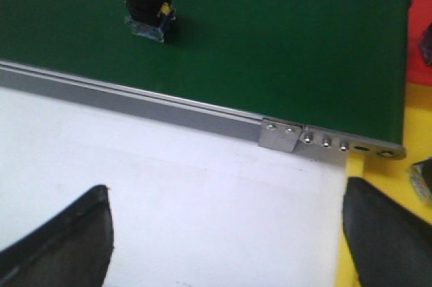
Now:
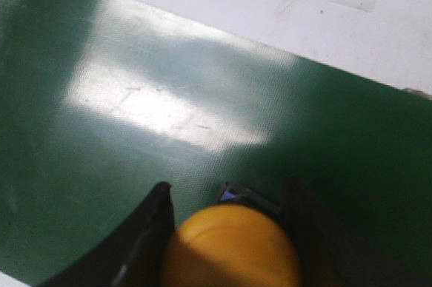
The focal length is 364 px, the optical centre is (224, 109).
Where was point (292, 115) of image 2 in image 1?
out of view
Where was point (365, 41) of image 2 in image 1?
out of view
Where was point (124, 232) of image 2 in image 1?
on the gripper
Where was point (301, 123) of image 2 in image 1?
out of view
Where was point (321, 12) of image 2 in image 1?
out of view
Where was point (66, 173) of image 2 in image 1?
[127, 31]
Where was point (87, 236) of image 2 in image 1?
[142, 56]
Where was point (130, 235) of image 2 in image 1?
on the gripper
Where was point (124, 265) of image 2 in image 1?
on the gripper
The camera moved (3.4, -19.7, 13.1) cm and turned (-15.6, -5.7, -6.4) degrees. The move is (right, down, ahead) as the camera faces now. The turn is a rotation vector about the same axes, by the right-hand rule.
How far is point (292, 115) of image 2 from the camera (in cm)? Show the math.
Match in image 1: out of view, so can't triangulate
Depth ≈ 17.1 cm
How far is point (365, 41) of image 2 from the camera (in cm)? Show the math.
Match in image 1: out of view, so can't triangulate
Depth ≈ 24.5 cm
